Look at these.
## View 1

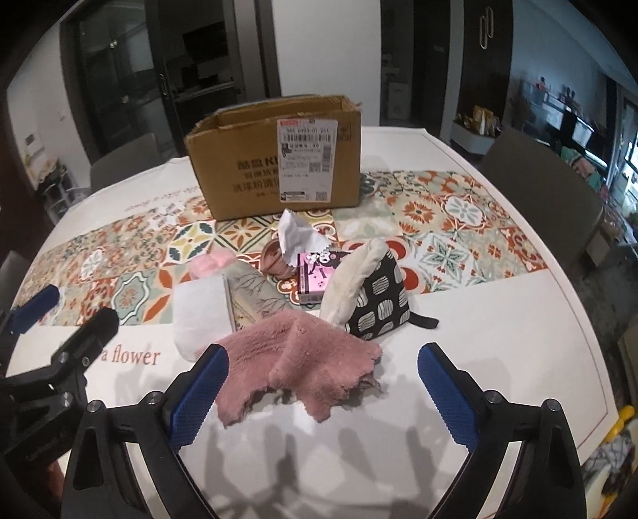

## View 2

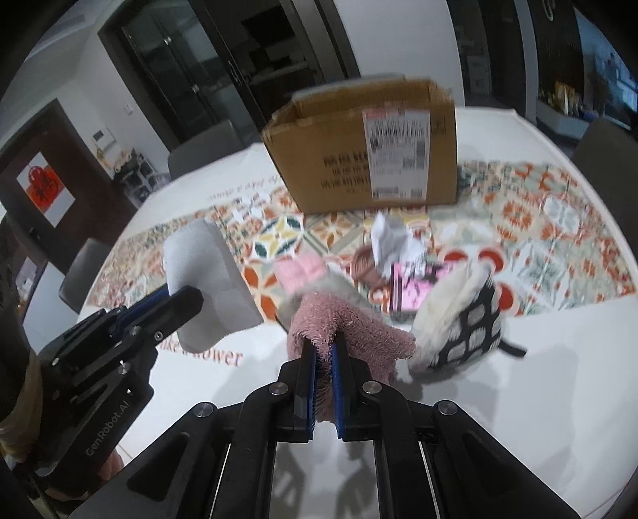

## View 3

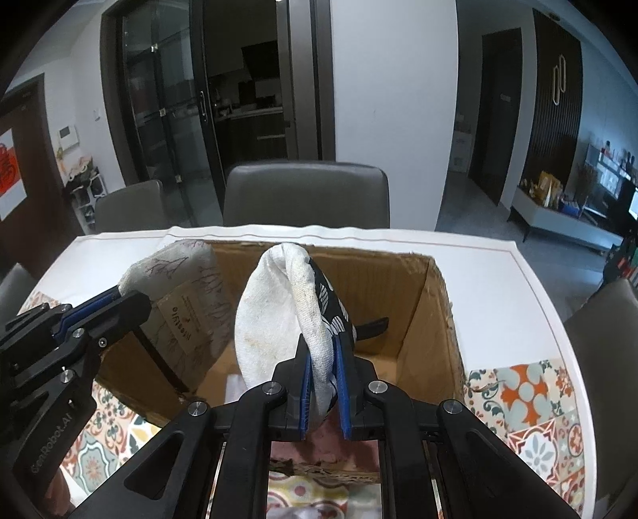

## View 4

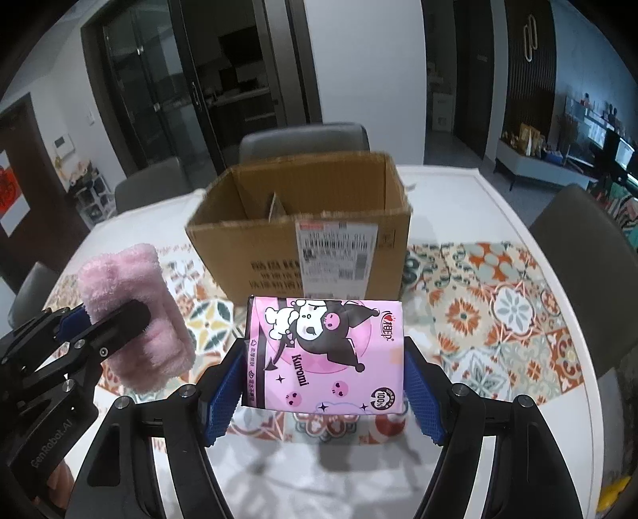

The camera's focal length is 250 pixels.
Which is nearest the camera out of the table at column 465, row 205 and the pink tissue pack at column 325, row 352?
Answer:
the pink tissue pack
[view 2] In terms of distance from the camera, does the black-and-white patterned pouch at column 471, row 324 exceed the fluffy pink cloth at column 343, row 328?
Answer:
yep
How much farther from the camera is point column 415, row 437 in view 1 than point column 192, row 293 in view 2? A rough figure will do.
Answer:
4 centimetres
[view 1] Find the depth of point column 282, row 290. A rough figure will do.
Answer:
28 centimetres
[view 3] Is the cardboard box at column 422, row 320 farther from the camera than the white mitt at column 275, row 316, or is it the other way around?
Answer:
the cardboard box
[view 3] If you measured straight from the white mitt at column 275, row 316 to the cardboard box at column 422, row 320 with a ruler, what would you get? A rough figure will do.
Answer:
11 centimetres
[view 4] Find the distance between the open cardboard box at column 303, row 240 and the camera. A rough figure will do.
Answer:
23 centimetres
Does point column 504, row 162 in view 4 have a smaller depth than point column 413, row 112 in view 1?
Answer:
yep
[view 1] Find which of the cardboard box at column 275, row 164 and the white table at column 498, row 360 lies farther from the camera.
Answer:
the cardboard box
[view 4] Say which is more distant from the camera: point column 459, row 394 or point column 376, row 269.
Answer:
point column 376, row 269
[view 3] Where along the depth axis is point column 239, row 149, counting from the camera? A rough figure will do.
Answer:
294 centimetres
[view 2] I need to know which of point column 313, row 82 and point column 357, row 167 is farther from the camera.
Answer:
point column 313, row 82
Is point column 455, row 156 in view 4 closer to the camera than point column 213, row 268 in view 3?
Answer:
nope
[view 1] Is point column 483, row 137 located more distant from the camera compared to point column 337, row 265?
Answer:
yep
